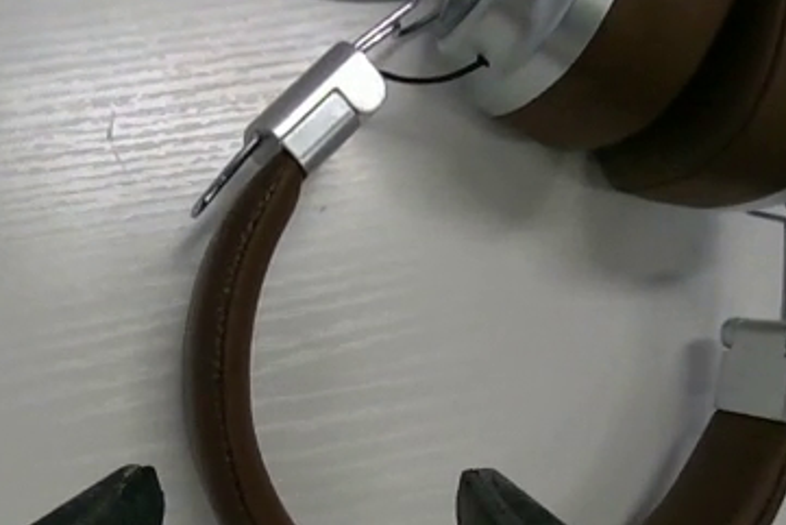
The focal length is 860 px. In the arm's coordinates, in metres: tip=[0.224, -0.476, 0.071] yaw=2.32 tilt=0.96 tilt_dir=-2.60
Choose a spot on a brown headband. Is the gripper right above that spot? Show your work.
Brown headband: pixel (216, 425)
Going straight down, the gripper lands at: (262, 471)
Offset right in the image: about -0.010 m
Offset up in the image: about 0.010 m
Image right, in the arm's axes = (cos(yaw), sin(yaw)) = (cos(2.32), sin(2.32)) = (-0.681, 0.732)
Image up, in the arm's axes = (-sin(yaw), cos(yaw)) = (-0.732, -0.681)
Move = offset right * image right + offset up * image up = -0.010 * (-0.681, 0.732) + 0.010 * (-0.732, -0.681) = (-0.001, -0.014) m
Goal = tip + move = (0.224, -0.476) + (-0.001, -0.014) = (0.223, -0.490) m
Distance to move = sqrt((-0.001)^2 + (-0.014)^2) = 0.014 m
Lined up (within 0.02 m)? 0.014 < 0.02, so yes
